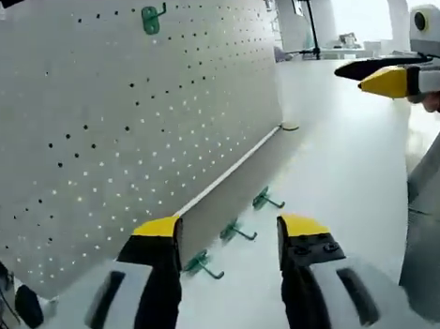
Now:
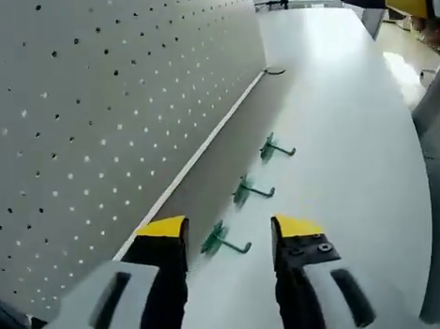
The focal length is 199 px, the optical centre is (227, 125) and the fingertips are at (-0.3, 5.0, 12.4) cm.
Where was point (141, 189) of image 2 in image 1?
[135, 222]
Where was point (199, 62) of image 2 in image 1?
[215, 116]
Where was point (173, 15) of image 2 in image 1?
[196, 72]
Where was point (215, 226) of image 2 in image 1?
[199, 253]
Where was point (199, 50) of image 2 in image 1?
[217, 104]
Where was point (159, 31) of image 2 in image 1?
[183, 87]
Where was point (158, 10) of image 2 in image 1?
[183, 68]
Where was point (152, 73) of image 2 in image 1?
[170, 123]
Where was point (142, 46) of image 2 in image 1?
[165, 100]
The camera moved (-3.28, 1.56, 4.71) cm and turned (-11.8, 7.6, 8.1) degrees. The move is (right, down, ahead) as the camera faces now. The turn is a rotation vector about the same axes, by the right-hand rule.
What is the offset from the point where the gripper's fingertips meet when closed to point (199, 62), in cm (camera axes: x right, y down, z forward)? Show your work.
Match in image 1: (215, 116)
Lens distortion: too large to triangulate
Estimated depth ≈ 29.0 cm
Right of the camera ≈ -4.3 cm
Down from the camera ≈ -9.5 cm
Offset = (right, down, depth) − fingertips = (-4.3, -9.5, 29.0) − (-0.3, 5.0, 12.4) = (-4.0, -14.5, 16.6) cm
Between the fingers? no
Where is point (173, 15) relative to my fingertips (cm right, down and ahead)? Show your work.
Match in image 1: (196, 72)
Lens distortion: too large to triangulate
Estimated depth ≈ 22.9 cm
Right of the camera ≈ -7.3 cm
Down from the camera ≈ -14.6 cm
Offset = (right, down, depth) − fingertips = (-7.3, -14.6, 22.9) − (-0.3, 5.0, 12.4) = (-7.0, -19.6, 10.5) cm
Between the fingers? no
